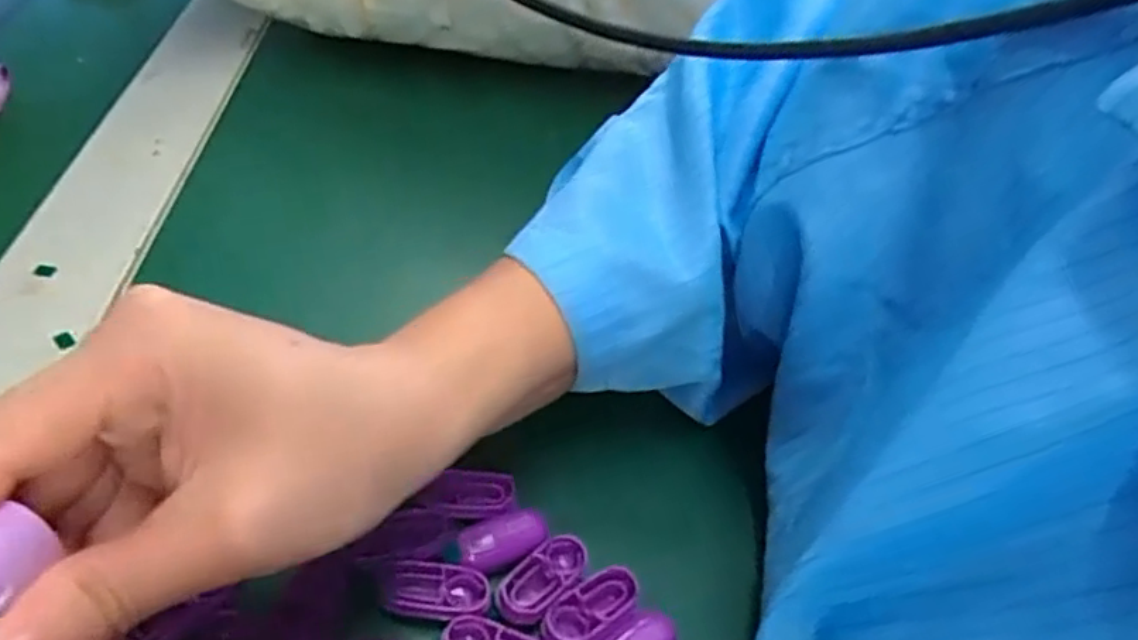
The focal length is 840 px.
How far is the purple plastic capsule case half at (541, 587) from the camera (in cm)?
25.9
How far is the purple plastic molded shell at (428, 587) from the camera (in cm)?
25.3
